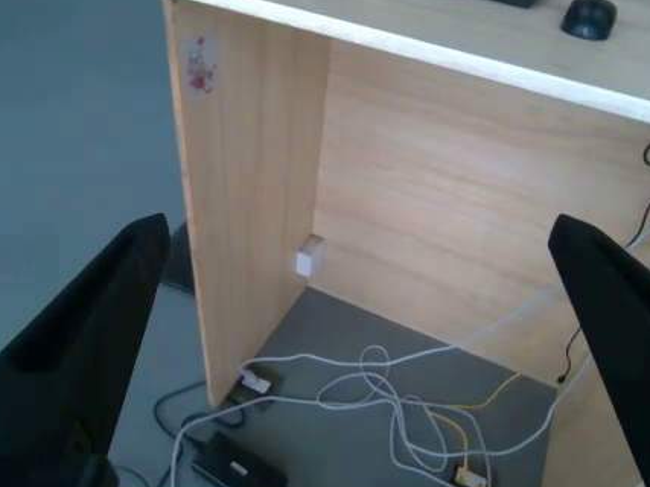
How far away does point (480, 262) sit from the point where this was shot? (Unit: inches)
I'd estimate 46.8 in.
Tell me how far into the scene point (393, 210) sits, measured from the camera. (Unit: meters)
The depth is 1.200 m.
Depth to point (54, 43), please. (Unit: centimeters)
Point (54, 43) sits about 237.2 cm away.
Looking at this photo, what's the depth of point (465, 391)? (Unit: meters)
1.280 m from the camera.
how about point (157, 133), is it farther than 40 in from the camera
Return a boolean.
True
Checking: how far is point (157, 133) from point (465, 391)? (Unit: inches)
Around 56.3 in, point to point.
